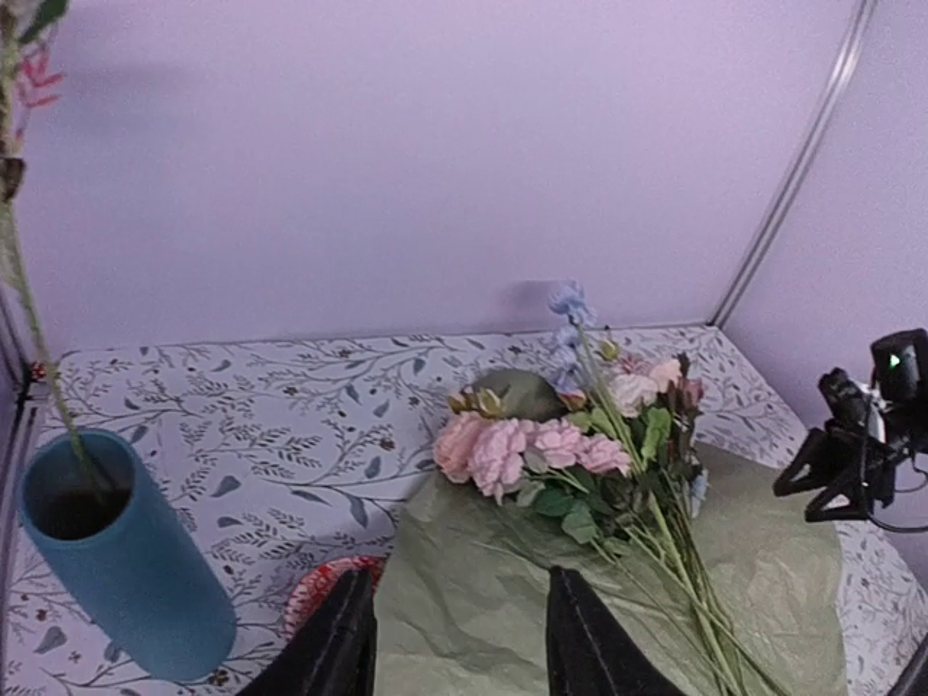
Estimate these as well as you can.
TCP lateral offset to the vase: left by 15 centimeters
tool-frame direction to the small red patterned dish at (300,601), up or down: down
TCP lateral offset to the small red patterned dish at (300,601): left by 12 centimeters
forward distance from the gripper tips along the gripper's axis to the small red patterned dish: 14 centimeters
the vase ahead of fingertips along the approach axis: 5 centimeters
